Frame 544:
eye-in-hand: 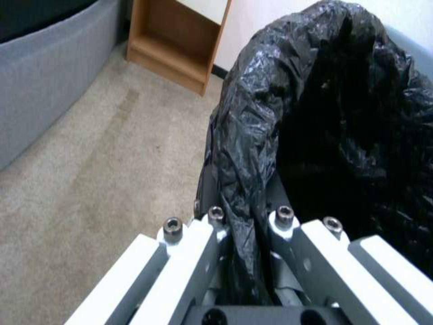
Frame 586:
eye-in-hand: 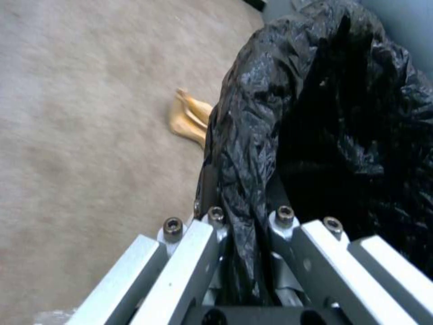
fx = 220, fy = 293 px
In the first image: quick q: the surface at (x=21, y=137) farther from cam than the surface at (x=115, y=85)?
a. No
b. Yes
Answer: a.
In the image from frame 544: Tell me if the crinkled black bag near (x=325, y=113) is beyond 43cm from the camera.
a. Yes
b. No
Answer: b.
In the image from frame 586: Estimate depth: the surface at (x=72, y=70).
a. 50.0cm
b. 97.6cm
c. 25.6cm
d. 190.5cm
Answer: a.
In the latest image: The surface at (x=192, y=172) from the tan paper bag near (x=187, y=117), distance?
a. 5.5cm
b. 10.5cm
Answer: b.
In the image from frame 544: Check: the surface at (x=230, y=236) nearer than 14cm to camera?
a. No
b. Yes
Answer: b.
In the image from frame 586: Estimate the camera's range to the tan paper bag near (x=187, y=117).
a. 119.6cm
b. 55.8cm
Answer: b.
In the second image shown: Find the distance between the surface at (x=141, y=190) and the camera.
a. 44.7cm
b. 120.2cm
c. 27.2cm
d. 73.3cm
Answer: a.
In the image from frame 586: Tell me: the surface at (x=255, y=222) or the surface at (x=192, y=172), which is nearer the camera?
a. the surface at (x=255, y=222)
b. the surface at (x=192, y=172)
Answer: a.
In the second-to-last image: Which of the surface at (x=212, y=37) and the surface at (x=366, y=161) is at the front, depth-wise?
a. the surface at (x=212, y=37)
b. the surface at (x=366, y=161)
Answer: b.
